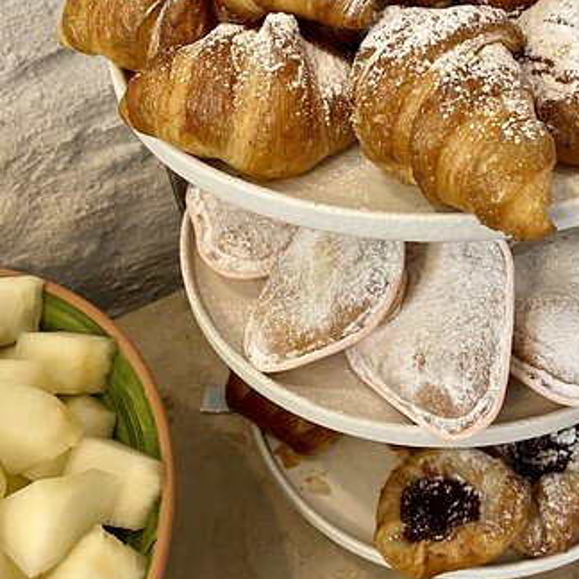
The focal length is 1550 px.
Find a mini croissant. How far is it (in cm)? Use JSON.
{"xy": [247, 99], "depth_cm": 61.8}
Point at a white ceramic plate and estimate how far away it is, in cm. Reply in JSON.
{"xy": [404, 209], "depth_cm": 62.9}
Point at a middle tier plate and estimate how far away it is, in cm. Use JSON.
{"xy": [524, 411], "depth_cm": 72.6}
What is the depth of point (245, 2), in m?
0.640
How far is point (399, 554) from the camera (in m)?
0.743
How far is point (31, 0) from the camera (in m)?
0.858
